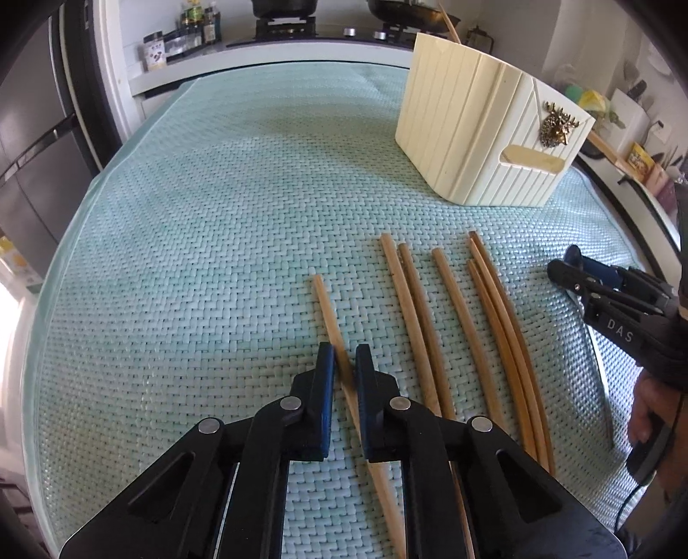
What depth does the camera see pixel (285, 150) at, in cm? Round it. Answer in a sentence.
Pixel (285, 150) lies at roughly 22 centimetres from the camera.
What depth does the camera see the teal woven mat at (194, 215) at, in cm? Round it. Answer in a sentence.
The teal woven mat at (194, 215) lies at roughly 17 centimetres from the camera.
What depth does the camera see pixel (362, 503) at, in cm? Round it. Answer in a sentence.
Pixel (362, 503) lies at roughly 9 centimetres from the camera.
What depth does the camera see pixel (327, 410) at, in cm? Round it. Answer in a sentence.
Pixel (327, 410) lies at roughly 8 centimetres from the camera.
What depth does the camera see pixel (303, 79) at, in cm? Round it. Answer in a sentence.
Pixel (303, 79) lies at roughly 37 centimetres from the camera.
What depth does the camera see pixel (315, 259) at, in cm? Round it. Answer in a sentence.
Pixel (315, 259) lies at roughly 16 centimetres from the camera.
